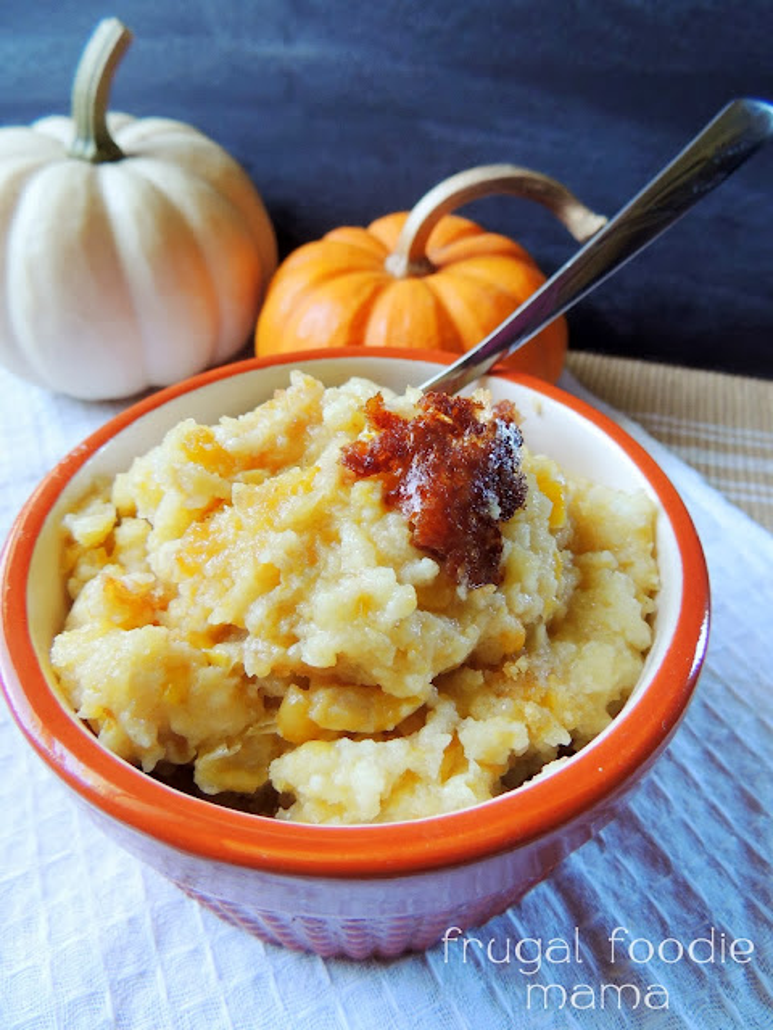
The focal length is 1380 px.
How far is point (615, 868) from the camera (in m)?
0.237
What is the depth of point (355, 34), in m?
0.356
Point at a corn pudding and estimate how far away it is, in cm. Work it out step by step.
Position in the image: (351, 604)
Edges: (66, 618), (656, 594)
Span in the image = sqrt((656 - 66)^2 + (618 - 594)^2) = 590 px
True span ≈ 9.2 cm
Distance from the camera = focal length * true span / span in the image = 1380 * 9.2 / 590 = 21.5 cm
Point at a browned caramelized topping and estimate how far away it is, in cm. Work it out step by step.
Position in the image: (448, 477)
Edges: (380, 395), (501, 578)
Span in the image = sqrt((501 - 380)^2 + (578 - 395)^2) = 219 px
True span ≈ 3.4 cm
Distance from the camera = focal length * true span / span in the image = 1380 * 3.4 / 219 = 21.4 cm
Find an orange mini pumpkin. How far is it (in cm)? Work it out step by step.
Position in the image: (421, 277)
Edges: (260, 316), (604, 219)
Span in the image = sqrt((604 - 260)^2 + (316 - 219)^2) = 357 px
True span ≈ 8.5 cm
Distance from the camera = focal length * true span / span in the image = 1380 * 8.5 / 357 = 32.9 cm
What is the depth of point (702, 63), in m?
0.330
